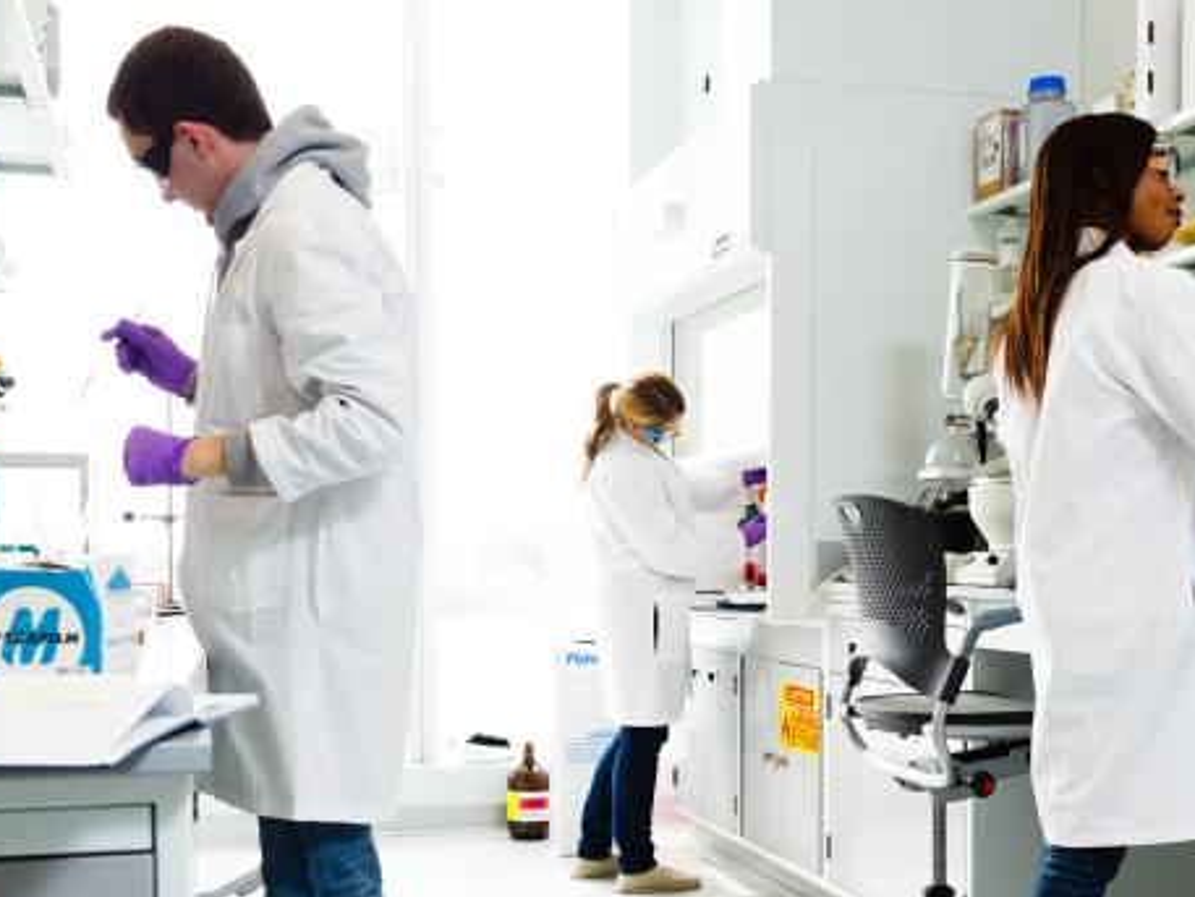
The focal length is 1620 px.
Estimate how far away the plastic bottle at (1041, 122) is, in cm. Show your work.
Edges: (1033, 76), (1031, 174)
Physical size ≈ 22.8 cm
Size in pixels = √((1033 - 1031)² + (174 - 76)²) = 98 px
Distance from the camera = focal length × physical size / size in pixels = 1620 × 22.8 / 98 = 376.9 cm
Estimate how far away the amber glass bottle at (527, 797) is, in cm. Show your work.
Edges: (527, 742), (527, 841)
Physical size ≈ 31.6 cm
Size in pixels = 841 - 742 = 99 px
Distance from the camera = focal length × physical size / size in pixels = 1620 × 31.6 / 99 = 517.1 cm
